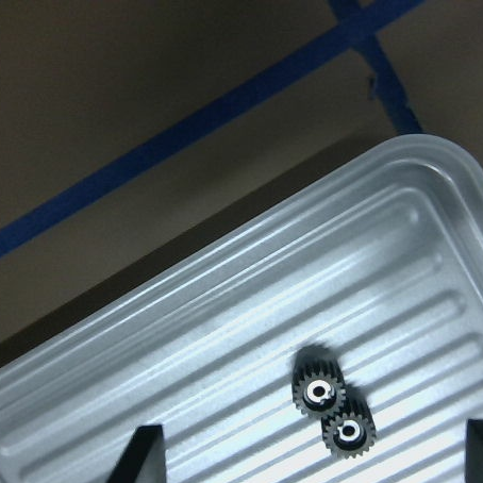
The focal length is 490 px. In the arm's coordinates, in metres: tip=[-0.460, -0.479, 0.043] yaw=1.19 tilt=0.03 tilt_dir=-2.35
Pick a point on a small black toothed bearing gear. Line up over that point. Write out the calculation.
Small black toothed bearing gear: pixel (319, 393)
Spot straight below the gripper: (308, 391)
Error right in the image ≈ 0.004 m
Error up in the image ≈ -0.003 m
Image right, in the arm's axes = (cos(yaw), sin(yaw)) = (cos(1.19), sin(1.19)) = (0.372, 0.928)
Image up, in the arm's axes = (-sin(yaw), cos(yaw)) = (-0.928, 0.372)
Move = error right × image right + error up × image up = 0.004 × (0.372, 0.928) + (-0.003) × (-0.928, 0.372) = (0.004, 0.003) m
Goal = tip + move = (-0.460, -0.479) + (0.004, 0.003) = (-0.456, -0.476) m
Length of the move = √(0.004² + 0.003²) = 0.005 m
Lined up before moving (within 0.02 m)? 0.005 < 0.02, so yes
